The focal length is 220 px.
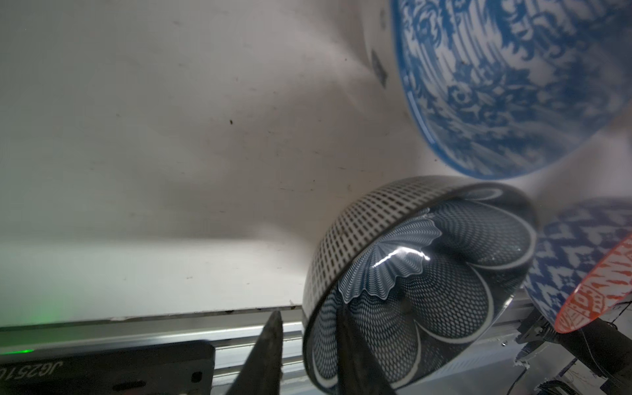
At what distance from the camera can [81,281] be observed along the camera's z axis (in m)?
0.105

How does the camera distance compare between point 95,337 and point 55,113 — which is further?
point 95,337

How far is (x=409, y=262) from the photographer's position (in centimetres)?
14.1

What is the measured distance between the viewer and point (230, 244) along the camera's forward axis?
0.120m

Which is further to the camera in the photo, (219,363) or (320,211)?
(219,363)

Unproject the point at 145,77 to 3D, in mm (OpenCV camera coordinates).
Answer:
(-60, -40, 80)

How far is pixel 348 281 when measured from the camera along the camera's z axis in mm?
133

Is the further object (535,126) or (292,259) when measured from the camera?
(292,259)

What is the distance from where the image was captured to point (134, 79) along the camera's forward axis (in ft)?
0.260

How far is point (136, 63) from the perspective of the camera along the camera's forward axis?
0.078 metres

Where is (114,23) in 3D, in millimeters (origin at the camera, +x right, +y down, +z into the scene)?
(-64, -52, 72)

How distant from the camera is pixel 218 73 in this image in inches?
3.38

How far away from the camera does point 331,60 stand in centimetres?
9.4

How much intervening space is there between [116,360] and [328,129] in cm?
16.6

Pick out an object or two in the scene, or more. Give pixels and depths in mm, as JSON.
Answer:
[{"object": "dark petal bowl", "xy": [427, 273], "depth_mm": 138}]

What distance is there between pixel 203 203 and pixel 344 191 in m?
0.073

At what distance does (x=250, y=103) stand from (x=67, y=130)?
0.065m

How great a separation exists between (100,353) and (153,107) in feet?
0.432
